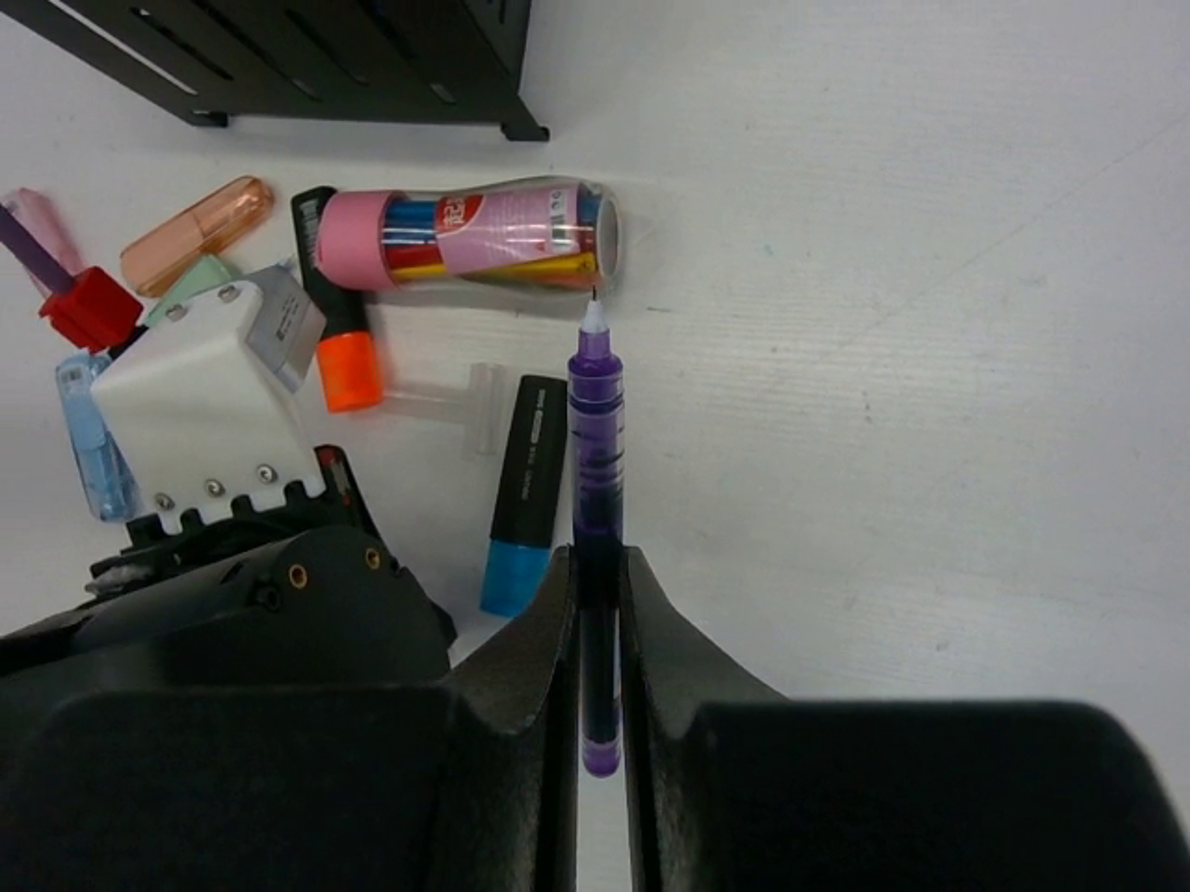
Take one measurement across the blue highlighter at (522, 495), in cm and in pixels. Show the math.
Actual size: about 2.6 cm
Edge pixels: (498, 492), (557, 501)
Apparent size = sqrt((557 - 498)^2 + (501 - 492)^2) = 60 px
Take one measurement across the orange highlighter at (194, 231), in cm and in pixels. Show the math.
Actual size: about 2.4 cm
Edge pixels: (181, 212), (211, 254)
Apparent size = sqrt((211 - 181)^2 + (254 - 212)^2) = 52 px
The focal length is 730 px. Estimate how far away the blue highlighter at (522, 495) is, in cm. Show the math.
Depth = focal length * actual size / apparent size = 730 * 2.6 / 60 = 31.6 cm
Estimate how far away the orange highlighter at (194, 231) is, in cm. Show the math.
Depth = focal length * actual size / apparent size = 730 * 2.4 / 52 = 33.7 cm
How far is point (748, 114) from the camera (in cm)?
31.1
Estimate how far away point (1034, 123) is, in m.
0.29
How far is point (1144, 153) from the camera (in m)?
0.28
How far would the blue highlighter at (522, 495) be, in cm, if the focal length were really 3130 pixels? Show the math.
Depth = focal length * actual size / apparent size = 3130 * 2.6 / 60 = 135.6 cm
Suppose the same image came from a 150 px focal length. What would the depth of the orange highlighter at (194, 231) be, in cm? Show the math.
Depth = focal length * actual size / apparent size = 150 * 2.4 / 52 = 6.9 cm
